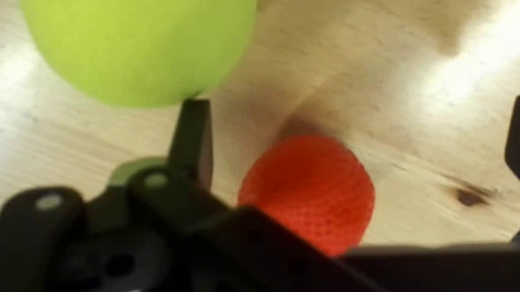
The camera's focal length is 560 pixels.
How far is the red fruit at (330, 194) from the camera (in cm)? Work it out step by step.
Actual size ≈ 4.1 cm
Edges: (260, 155), (371, 218)
Size in pixels = √((371 - 260)² + (218 - 155)²) = 128 px
Distance = focal length · actual size / size in pixels = 560 · 4.1 / 128 = 17.9 cm
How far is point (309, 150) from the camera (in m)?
0.177
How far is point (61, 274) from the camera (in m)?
0.095
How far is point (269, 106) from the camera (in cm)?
19.5
